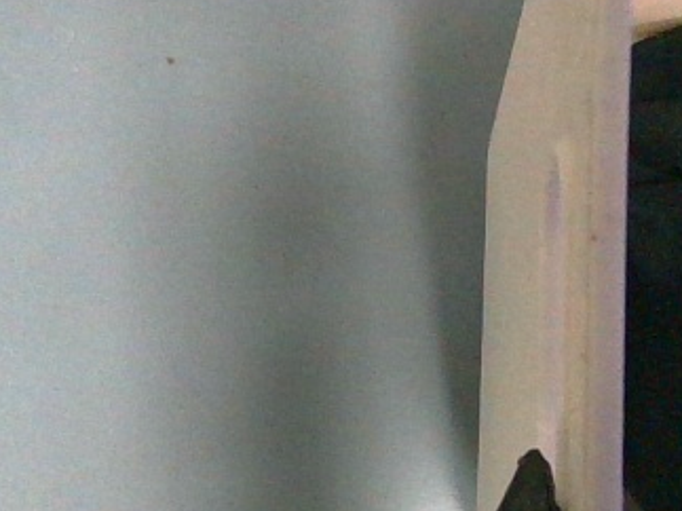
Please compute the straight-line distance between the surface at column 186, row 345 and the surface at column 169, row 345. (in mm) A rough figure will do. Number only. 7
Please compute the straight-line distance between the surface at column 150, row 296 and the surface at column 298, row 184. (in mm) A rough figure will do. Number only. 77
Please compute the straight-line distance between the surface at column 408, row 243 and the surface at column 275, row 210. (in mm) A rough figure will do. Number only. 58
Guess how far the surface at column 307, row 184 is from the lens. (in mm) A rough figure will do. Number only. 366
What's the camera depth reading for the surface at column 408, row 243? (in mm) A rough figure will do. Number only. 356
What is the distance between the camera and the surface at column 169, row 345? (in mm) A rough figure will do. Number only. 360
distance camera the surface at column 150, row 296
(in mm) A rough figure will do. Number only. 365
